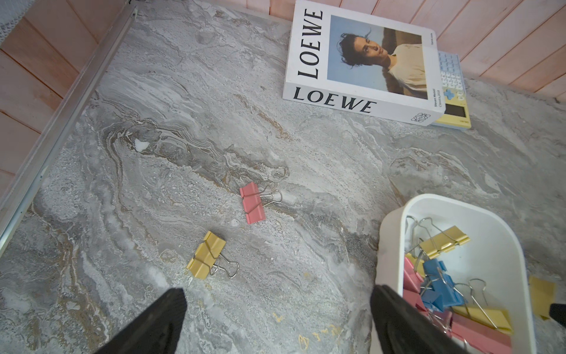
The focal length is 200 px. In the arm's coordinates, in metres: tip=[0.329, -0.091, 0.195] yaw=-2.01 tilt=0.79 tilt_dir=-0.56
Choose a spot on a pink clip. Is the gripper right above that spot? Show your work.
Pink clip: at (413, 280)
Going straight down, the gripper lands at: (261, 265)
Offset right in the image ~ 0.192 m
Offset up in the image ~ -0.017 m
Image right, in the arm's axes = (cos(yaw), sin(yaw)) = (cos(-2.01), sin(-2.01)) = (-0.425, -0.905)
Image up, in the arm's axes = (-sin(yaw), cos(yaw)) = (0.905, -0.425)
Move = offset right * image right + offset up * image up = 0.192 * (-0.425, -0.905) + (-0.017) * (0.905, -0.425) = (-0.097, -0.167) m
Target = tip + move = (0.329, -0.091) + (-0.097, -0.167) = (0.232, -0.258) m
Length of the move = sqrt((-0.097)**2 + (-0.167)**2) = 0.193 m
Lined up (within 0.02 m)? 0.193 >= 0.02, so no
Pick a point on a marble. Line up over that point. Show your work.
Marble: at (187, 127)
Going straight down, the gripper lands at: (261, 265)
Offset right in the image ~ -0.120 m
Offset up in the image ~ 0.190 m
Image right, in the arm's axes = (cos(yaw), sin(yaw)) = (cos(-2.01), sin(-2.01)) = (-0.425, -0.905)
Image up, in the arm's axes = (-sin(yaw), cos(yaw)) = (0.905, -0.425)
Move = offset right * image right + offset up * image up = -0.120 * (-0.425, -0.905) + 0.190 * (0.905, -0.425) = (0.223, 0.028) m
Target = tip + move = (0.329, -0.091) + (0.223, 0.028) = (0.552, -0.063) m
Length of the move = sqrt(0.223**2 + 0.028**2) = 0.225 m
Lined up before the move (within 0.02 m)? 0.225 >= 0.02, so no
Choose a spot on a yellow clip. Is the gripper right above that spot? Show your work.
Yellow clip: at (451, 239)
Going straight down, the gripper lands at: (261, 265)
Offset right in the image ~ 0.243 m
Offset up in the image ~ 0.030 m
Image right, in the arm's axes = (cos(yaw), sin(yaw)) = (cos(-2.01), sin(-2.01)) = (-0.425, -0.905)
Image up, in the arm's axes = (-sin(yaw), cos(yaw)) = (0.905, -0.425)
Move = offset right * image right + offset up * image up = 0.243 * (-0.425, -0.905) + 0.030 * (0.905, -0.425) = (-0.076, -0.233) m
Target = tip + move = (0.329, -0.091) + (-0.076, -0.233) = (0.253, -0.324) m
Length of the move = sqrt((-0.076)**2 + (-0.233)**2) = 0.245 m
Lined up (within 0.02 m)? 0.245 >= 0.02, so no
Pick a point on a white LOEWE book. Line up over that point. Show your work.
White LOEWE book: at (362, 62)
Going straight down, the gripper lands at: (261, 265)
Offset right in the image ~ 0.159 m
Offset up in the image ~ 0.298 m
Image right, in the arm's axes = (cos(yaw), sin(yaw)) = (cos(-2.01), sin(-2.01)) = (-0.425, -0.905)
Image up, in the arm's axes = (-sin(yaw), cos(yaw)) = (0.905, -0.425)
Move = offset right * image right + offset up * image up = 0.159 * (-0.425, -0.905) + 0.298 * (0.905, -0.425) = (0.202, -0.271) m
Target = tip + move = (0.329, -0.091) + (0.202, -0.271) = (0.531, -0.362) m
Length of the move = sqrt(0.202**2 + (-0.271)**2) = 0.338 m
Lined up before the move (within 0.02 m)? 0.338 >= 0.02, so no
